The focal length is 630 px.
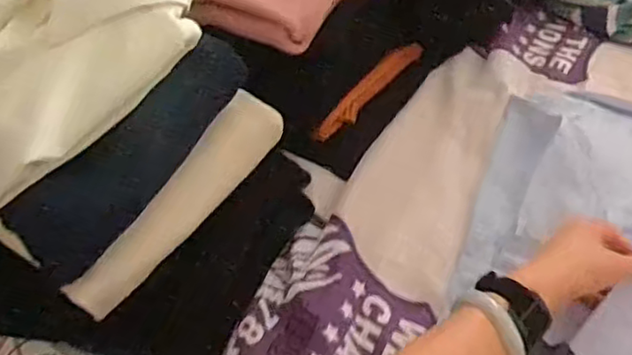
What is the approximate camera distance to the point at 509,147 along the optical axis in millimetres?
648

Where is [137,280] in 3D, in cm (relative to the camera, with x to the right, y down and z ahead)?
(-14.6, 8.1, 53.8)

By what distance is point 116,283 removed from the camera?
51.9 cm

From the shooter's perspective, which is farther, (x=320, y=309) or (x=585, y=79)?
(x=585, y=79)

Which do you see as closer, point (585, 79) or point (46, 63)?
point (46, 63)

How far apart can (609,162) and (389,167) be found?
0.737 feet

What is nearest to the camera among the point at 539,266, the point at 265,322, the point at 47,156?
the point at 47,156

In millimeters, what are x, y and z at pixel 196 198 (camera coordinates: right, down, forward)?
(-103, 15, 555)

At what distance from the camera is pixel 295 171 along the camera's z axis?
2.078 ft

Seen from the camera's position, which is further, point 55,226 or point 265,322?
point 265,322

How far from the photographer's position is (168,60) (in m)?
0.516

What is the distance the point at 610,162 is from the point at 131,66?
0.472m

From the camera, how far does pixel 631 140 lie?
2.140 feet

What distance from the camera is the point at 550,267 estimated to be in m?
0.519

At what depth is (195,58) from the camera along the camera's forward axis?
52.4 cm

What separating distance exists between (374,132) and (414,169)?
0.204 feet

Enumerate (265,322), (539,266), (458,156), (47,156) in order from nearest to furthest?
(47,156) < (539,266) < (265,322) < (458,156)

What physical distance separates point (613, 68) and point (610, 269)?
1.056ft

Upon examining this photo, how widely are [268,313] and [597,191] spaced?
33.9 cm

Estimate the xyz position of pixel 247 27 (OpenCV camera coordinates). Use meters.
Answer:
(-0.068, -0.149, 0.611)

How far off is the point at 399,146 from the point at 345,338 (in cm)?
22.9

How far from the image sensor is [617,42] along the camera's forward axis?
0.764m

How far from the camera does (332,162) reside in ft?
2.245
